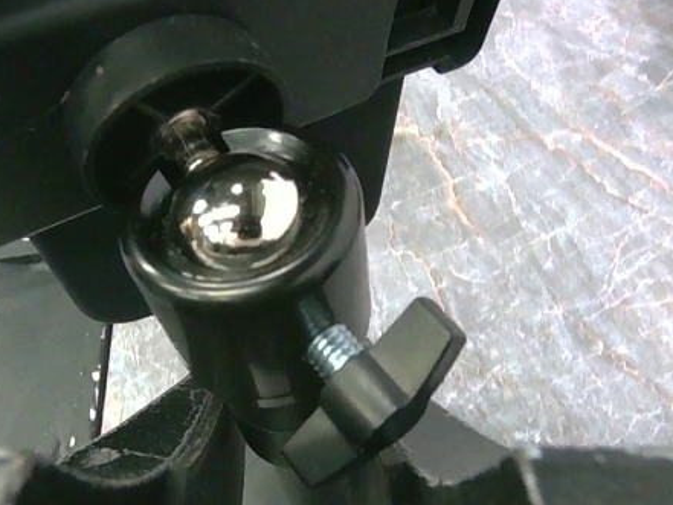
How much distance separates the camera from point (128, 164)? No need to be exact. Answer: ~8 centimetres
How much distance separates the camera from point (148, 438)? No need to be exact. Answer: ~8 centimetres
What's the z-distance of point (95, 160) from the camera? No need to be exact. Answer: ~7 centimetres
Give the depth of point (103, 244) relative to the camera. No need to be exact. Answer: ~11 centimetres
